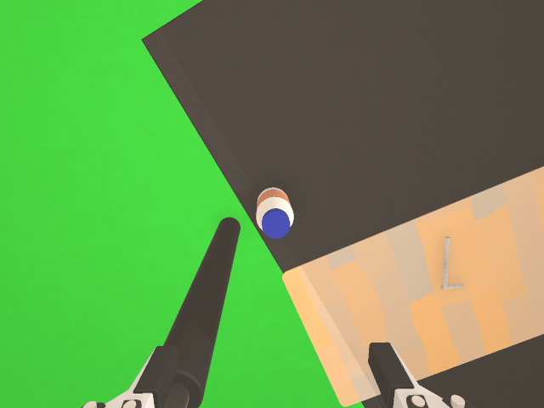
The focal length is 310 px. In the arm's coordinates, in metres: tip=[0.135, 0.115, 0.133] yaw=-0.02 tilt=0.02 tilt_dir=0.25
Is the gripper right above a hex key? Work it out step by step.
Hex key: pixel (446, 267)
Where the gripper would land: (267, 234)
Gap right in the image ≈ 0.258 m
Gap up in the image ≈ -0.089 m
Image right, in the arm's axes = (cos(yaw), sin(yaw)) = (cos(-0.02), sin(-0.02)) = (1.000, -0.020)
Image up, in the arm's axes = (-sin(yaw), cos(yaw)) = (0.020, 1.000)
Move = gap right × image right + gap up × image up = 0.258 × (1.000, -0.020) + (-0.089) × (0.020, 1.000) = (0.256, -0.094) m
Target = tip + move = (0.135, 0.115) + (0.256, -0.094) = (0.391, 0.021) m
Length of the move = √(0.256² + (-0.094)²) = 0.273 m
Lined up (within 0.02 m)? 0.273 ≥ 0.02, so no
